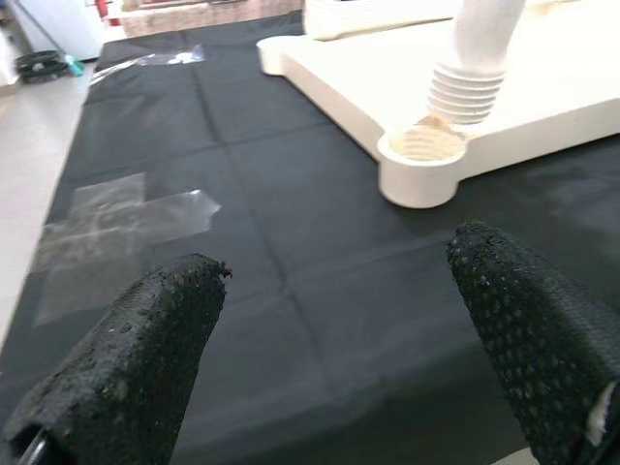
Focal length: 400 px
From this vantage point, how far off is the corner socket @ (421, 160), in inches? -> The depth is 10.3 in.
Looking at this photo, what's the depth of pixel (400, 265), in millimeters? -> 228 mm, roughly.
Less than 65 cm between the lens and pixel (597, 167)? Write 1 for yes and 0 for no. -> 1
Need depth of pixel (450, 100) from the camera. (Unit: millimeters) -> About 237 mm from the camera.
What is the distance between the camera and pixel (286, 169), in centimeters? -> Its depth is about 32.7 cm.
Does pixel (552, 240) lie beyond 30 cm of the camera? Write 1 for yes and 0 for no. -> 0
